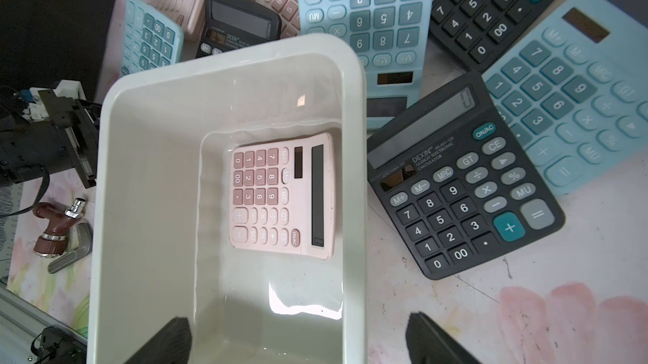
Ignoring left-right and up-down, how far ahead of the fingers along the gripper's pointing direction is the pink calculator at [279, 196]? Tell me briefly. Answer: Something like 18 cm.
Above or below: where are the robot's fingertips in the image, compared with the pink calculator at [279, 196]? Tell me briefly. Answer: The robot's fingertips appear below the pink calculator at [279, 196] in the image.
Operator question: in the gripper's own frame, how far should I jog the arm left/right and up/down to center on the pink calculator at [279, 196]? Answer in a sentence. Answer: Move the gripper 2 cm left and 4 cm down.
